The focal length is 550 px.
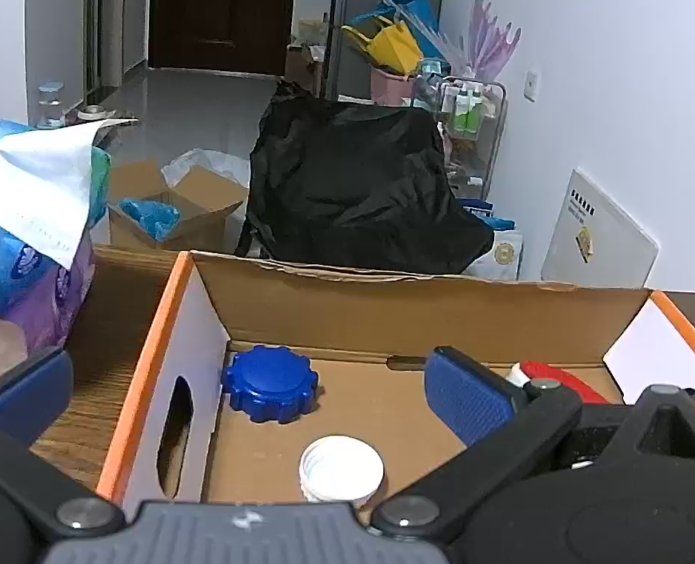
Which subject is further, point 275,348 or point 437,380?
point 275,348

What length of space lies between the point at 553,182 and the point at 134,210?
121.4 cm

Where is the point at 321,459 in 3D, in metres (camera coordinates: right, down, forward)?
(-0.010, 0.087, 0.264)

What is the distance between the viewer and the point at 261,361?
1.030 ft

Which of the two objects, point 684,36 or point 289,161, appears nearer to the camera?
point 684,36

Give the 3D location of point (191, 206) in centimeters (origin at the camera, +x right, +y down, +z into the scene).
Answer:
(-48.7, -23.6, 168.0)

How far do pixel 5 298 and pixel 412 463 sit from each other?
0.750 feet

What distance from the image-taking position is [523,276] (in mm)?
1618

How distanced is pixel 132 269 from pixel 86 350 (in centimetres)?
10.2

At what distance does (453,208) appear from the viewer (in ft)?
4.245

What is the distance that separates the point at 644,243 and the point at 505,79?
0.978 m

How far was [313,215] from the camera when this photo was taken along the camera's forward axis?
134.7cm

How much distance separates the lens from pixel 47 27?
219.5cm

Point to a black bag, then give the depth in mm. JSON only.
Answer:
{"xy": [357, 189], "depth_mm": 1377}

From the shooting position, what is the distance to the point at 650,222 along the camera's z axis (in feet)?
3.429

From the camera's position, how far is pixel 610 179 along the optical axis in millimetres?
1193

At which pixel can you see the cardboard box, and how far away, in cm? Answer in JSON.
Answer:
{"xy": [424, 307], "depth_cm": 34.1}

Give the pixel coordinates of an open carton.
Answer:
(172,207)

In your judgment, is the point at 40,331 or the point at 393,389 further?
the point at 393,389

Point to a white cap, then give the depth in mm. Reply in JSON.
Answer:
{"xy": [342, 470], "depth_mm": 260}

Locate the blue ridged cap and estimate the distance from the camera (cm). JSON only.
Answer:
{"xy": [270, 383], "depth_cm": 30.1}

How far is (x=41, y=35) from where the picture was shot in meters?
2.138
